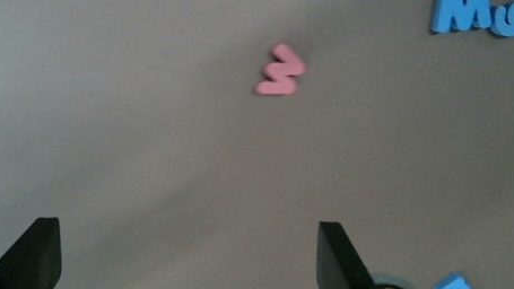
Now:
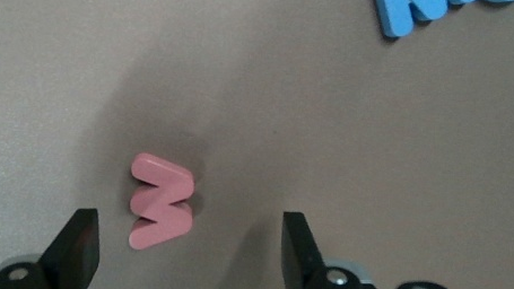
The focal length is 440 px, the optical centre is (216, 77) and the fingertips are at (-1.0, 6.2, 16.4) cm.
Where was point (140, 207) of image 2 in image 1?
[269, 71]
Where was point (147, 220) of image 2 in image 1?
[270, 80]
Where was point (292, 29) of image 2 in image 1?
[384, 6]
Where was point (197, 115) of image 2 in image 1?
[318, 34]
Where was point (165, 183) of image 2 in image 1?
[288, 63]
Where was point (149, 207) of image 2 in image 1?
[275, 73]
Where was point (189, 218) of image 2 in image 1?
[294, 86]
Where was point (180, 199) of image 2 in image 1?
[293, 74]
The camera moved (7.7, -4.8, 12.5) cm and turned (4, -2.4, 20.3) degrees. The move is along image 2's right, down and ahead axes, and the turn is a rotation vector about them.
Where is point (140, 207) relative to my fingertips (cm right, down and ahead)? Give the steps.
Same point in image 1: (269, 71)
Lens distortion: small
Corrected for the turn = (269, 71) rotated by (-4, 2.4, -20.3) degrees = (287, 80)
Shift in x = 287 - 140 = 147 px
Pixels from centre = 287 - 216 = 71 px
Depth = (focal length * move right - pixels from centre * move ahead) / shift = (440 * 7.7 - 71 * 12.5) / 147 = (3388 - 887.5) / 147 = 2500.5 / 147 = 17.0 cm
Right of the camera = (x - centre x) * depth / focal length = (140 - 216) * 17.0 / 440 = -2.9 cm
Down from the camera = (y - centre y) * depth / focal length = (207 - 77) * 17.0 / 440 = 5.0 cm
Offset = (right, down, depth) - fingertips = (-2.9, 5.0, 17.0) - (-1.0, 6.2, 16.4) = (-1.9, -1.2, 0.6) cm
Would the fingertips close on that exact spot? maybe
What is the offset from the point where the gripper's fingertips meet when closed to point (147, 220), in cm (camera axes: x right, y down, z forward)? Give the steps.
Same point in image 1: (270, 80)
Lens distortion: small
Corrected for the turn = (270, 80) rotated by (-4, 2.4, -20.3) degrees = (292, 88)
Shift in x = 292 - 147 = 145 px
Pixels from centre = 292 - 216 = 76 px
Depth = (focal length * move right - pixels from centre * move ahead) / shift = (440 * 7.7 - 76 * 12.5) / 145 = (3388 - 950) / 145 = 2438 / 145 = 16.8 cm
Right of the camera = (x - centre x) * depth / focal length = (147 - 216) * 16.8 / 440 = -2.6 cm
Down from the camera = (y - centre y) * depth / focal length = (220 - 77) * 16.8 / 440 = 5.5 cm
Offset = (right, down, depth) - fingertips = (-2.6, 5.5, 16.8) - (-1.0, 6.2, 16.4) = (-1.6, -0.7, 0.4) cm
Would the fingertips close on that exact spot? yes
